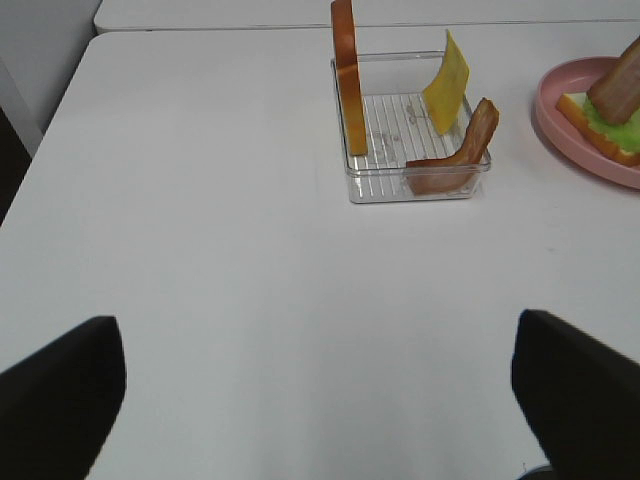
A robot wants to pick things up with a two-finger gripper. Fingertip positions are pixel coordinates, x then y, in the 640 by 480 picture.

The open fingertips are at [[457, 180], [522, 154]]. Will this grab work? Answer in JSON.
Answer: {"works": false, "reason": "slips"}

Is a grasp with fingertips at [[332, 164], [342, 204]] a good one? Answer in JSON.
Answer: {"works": false, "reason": "off_balance"}

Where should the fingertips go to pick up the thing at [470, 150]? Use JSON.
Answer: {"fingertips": [[406, 156], [420, 198]]}

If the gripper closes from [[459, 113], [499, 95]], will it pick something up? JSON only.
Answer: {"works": false, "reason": "misses"}

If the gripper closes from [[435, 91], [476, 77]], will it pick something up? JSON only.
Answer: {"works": true}

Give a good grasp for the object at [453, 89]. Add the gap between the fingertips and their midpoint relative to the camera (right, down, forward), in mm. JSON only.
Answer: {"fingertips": [[441, 54], [464, 101]], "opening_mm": 87, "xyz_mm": [144, -152, 533]}

